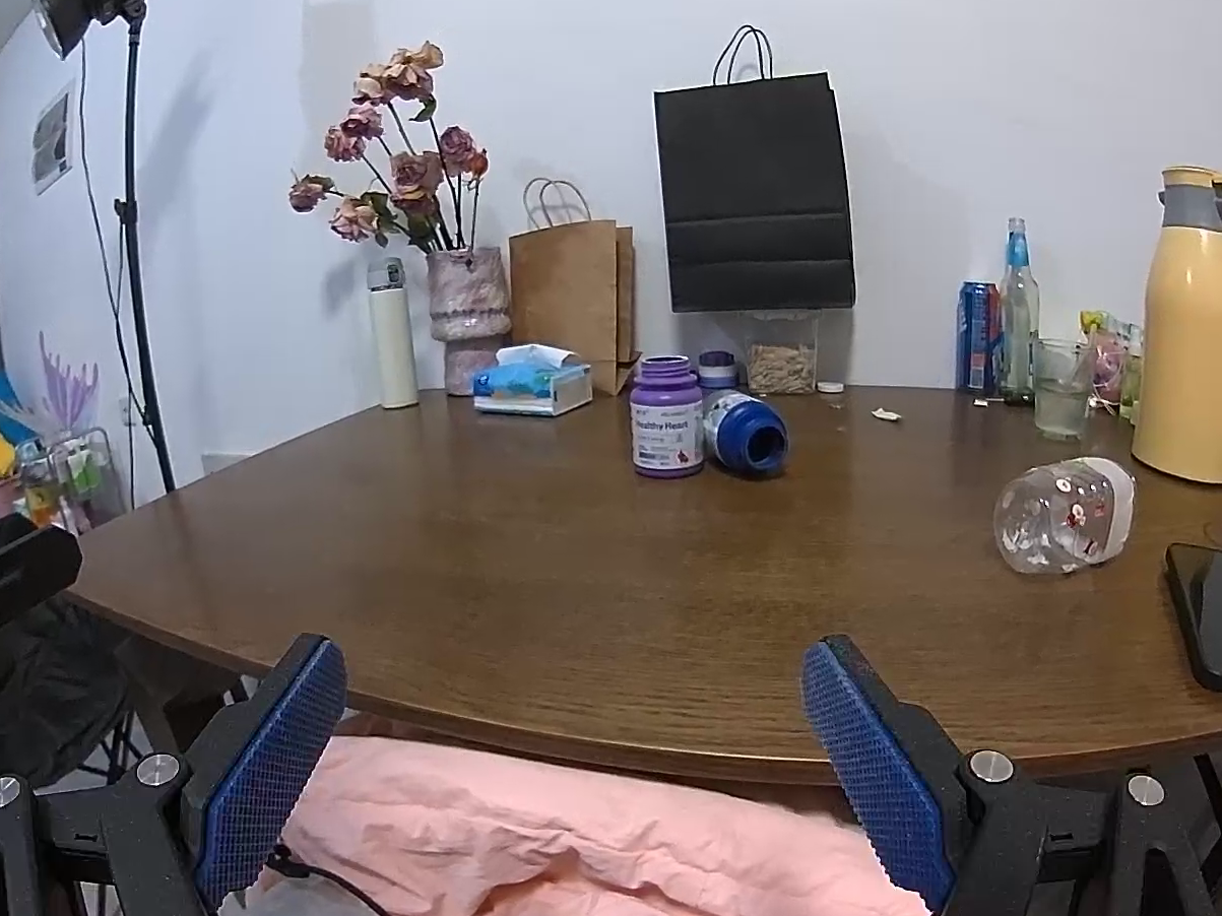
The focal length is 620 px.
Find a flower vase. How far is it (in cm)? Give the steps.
Position in the image: (468, 288)
Edge pixels: (431, 324), (510, 319)
Span in pixels = sqrt((510 - 431)^2 + (324 - 319)^2) = 79 px
True span: about 12.6 cm
Depth = focal length * true span / span in pixels = 620 * 12.6 / 79 = 98.9 cm
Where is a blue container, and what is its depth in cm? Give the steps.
Position in the image: (745, 436)
Edge pixels: (729, 469), (763, 401)
Span in pixels = sqrt((763 - 729)^2 + (469 - 401)^2) = 76 px
True span: about 6.4 cm
Depth = focal length * true span / span in pixels = 620 * 6.4 / 76 = 52.2 cm
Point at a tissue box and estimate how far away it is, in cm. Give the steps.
Position in the image: (535, 381)
Edge pixels: (474, 376), (590, 383)
Span in pixels = sqrt((590 - 474)^2 + (383 - 376)^2) = 116 px
True span: about 15.8 cm
Depth = focal length * true span / span in pixels = 620 * 15.8 / 116 = 84.4 cm
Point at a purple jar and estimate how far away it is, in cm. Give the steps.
Position in the image: (665, 399)
Edge pixels: (665, 356), (667, 477)
Span in pixels = sqrt((667 - 665)^2 + (477 - 356)^2) = 121 px
True span: about 10.3 cm
Depth = focal length * true span / span in pixels = 620 * 10.3 / 121 = 52.8 cm
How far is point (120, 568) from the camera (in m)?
0.412
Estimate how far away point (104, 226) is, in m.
1.362
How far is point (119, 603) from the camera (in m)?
0.353
